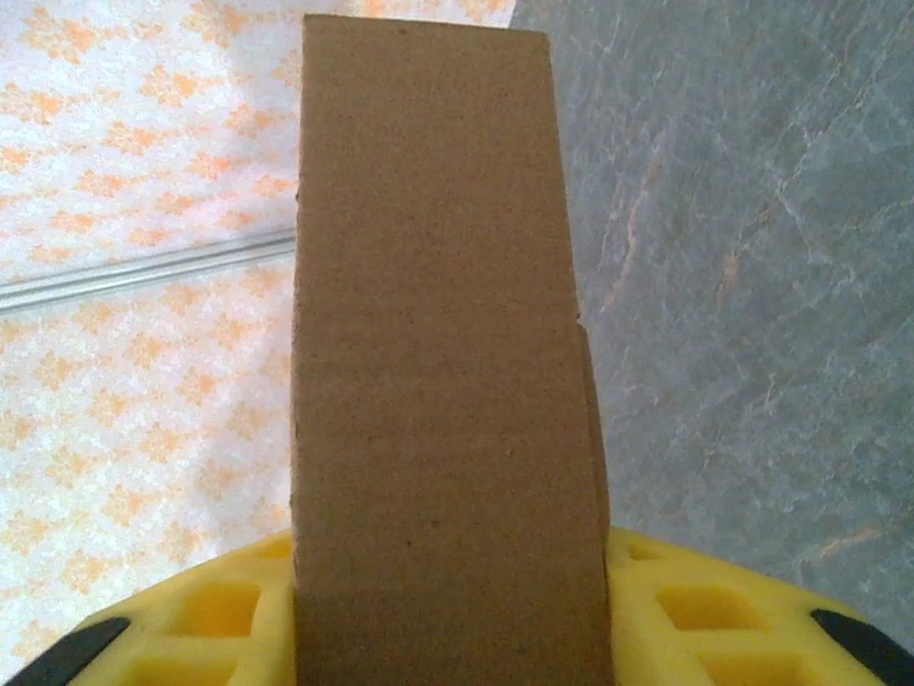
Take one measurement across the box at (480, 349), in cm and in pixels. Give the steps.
Physical size ~ 4.1 cm
Edge pixels: (294, 353), (586, 348)
Apparent size = sqrt((586 - 294)**2 + (353 - 348)**2) = 292 px
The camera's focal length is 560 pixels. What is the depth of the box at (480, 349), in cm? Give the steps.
Distance from the camera = focal length * physical size / apparent size = 560 * 4.1 / 292 = 7.9 cm
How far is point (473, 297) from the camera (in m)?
0.08
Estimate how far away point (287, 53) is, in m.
0.54
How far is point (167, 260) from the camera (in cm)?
84.2
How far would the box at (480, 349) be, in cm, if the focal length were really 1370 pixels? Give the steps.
Distance from the camera = focal length * physical size / apparent size = 1370 * 4.1 / 292 = 19.2 cm
